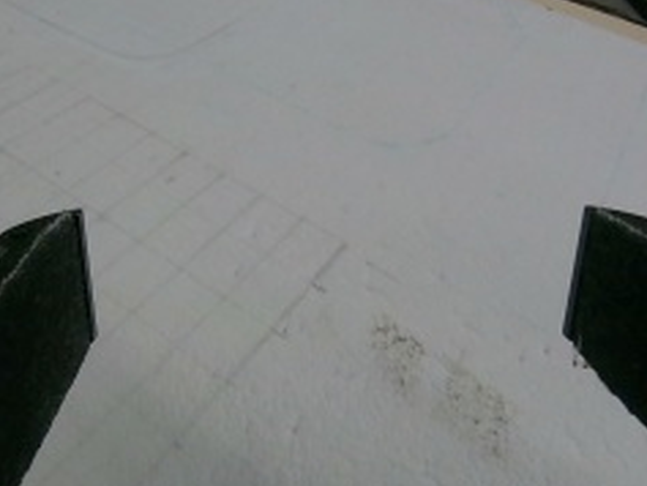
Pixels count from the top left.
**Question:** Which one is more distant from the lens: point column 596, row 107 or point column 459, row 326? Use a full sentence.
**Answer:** In terms of distance to the camera, between point column 596, row 107 and point column 459, row 326 the larger belongs to point column 596, row 107.

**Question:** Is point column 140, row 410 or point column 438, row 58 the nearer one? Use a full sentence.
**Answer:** Measured from the camera, the closer of point column 140, row 410 and point column 438, row 58 is point column 140, row 410.

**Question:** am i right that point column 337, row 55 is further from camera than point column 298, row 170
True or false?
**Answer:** True

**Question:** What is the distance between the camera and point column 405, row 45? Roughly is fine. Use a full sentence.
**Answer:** The distance between the lens and point column 405, row 45 is 13 inches.

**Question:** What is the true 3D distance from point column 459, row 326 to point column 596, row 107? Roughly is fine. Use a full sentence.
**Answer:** The vector from point column 459, row 326 to point column 596, row 107 has a length of 7 inches.

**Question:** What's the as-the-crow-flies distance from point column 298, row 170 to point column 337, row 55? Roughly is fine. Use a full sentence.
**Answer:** The 3D distance between point column 298, row 170 and point column 337, row 55 comes to 4 inches.

